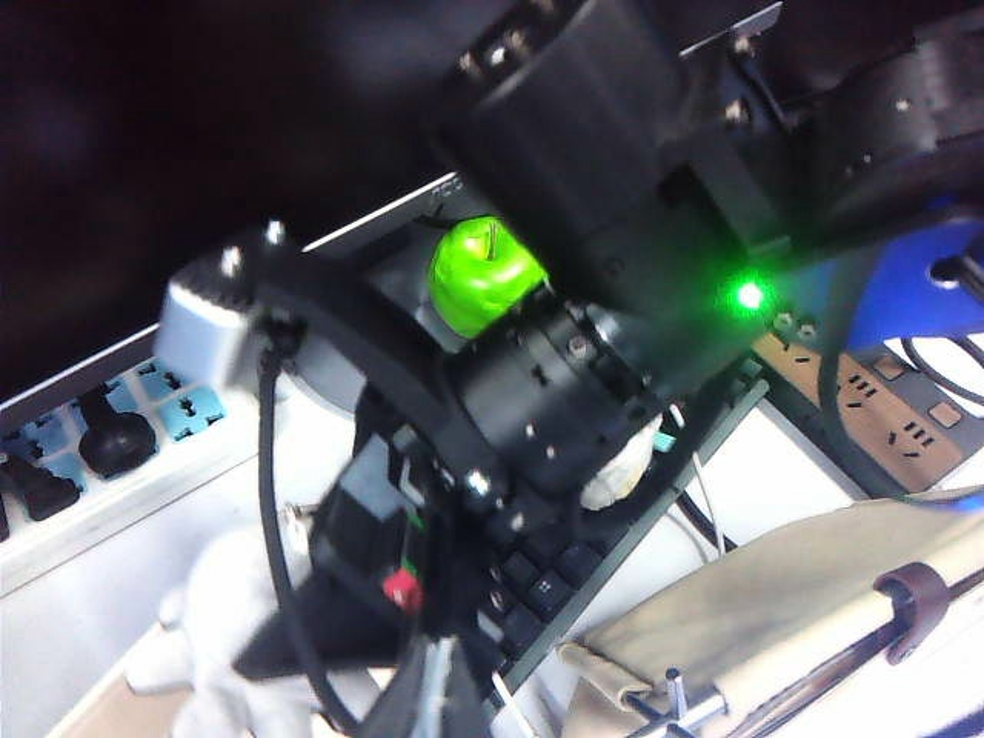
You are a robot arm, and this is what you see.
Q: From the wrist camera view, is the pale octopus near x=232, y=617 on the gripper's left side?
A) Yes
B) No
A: A) Yes
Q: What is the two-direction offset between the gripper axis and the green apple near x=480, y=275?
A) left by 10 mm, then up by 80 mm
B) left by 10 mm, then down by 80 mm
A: B) left by 10 mm, then down by 80 mm
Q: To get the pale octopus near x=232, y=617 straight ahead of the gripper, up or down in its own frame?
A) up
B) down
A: B) down
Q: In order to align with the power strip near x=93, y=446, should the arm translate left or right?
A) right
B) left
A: B) left
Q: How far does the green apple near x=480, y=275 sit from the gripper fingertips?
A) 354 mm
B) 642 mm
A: A) 354 mm
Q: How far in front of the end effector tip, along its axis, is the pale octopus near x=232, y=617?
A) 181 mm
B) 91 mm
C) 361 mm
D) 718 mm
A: B) 91 mm
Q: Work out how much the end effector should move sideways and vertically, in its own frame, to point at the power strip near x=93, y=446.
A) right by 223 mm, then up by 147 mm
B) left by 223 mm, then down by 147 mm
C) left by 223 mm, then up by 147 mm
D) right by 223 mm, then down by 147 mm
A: B) left by 223 mm, then down by 147 mm
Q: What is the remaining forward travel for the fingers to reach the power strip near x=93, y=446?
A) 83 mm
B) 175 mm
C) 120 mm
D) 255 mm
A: D) 255 mm
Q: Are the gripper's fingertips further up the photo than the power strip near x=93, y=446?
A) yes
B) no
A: B) no
